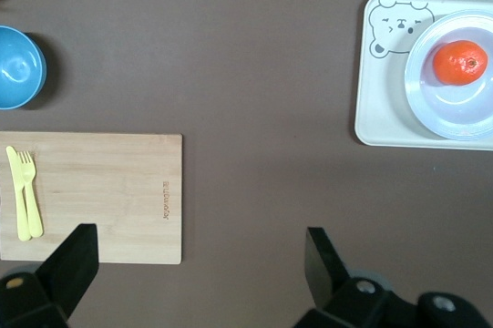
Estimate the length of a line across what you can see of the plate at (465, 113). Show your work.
Physical span ≈ 22.3 cm
Edge pixels: (458, 12), (458, 139)
Apparent span = 139 - 12 = 127 px
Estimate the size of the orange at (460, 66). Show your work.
Physical span ≈ 7.3 cm
Edge pixels: (460, 40), (460, 85)
Apparent span = 85 - 40 = 45 px
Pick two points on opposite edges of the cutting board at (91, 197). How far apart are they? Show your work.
Physical span ≈ 32.5 cm
Edge pixels: (0, 196), (180, 199)
Apparent span = √((180 - 0)² + (199 - 196)²) = 180 px
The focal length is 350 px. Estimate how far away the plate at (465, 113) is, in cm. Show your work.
Distance = focal length × physical span / apparent span = 350 × 22.3 / 127 = 61.5 cm
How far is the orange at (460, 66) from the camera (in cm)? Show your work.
Distance = focal length × physical span / apparent span = 350 × 7.3 / 45 = 56.8 cm
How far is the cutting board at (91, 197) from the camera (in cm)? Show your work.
Distance = focal length × physical span / apparent span = 350 × 32.5 / 180 = 63.2 cm
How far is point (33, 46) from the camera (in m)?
0.564
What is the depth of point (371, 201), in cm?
64.6
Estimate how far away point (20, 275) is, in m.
0.110
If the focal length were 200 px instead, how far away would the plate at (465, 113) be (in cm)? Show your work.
Distance = focal length × physical span / apparent span = 200 × 22.3 / 127 = 35.1 cm
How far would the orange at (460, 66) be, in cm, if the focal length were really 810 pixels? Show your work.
Distance = focal length × physical span / apparent span = 810 × 7.3 / 45 = 131.4 cm
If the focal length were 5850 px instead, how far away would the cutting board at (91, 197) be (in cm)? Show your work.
Distance = focal length × physical span / apparent span = 5850 × 32.5 / 180 = 1056.2 cm
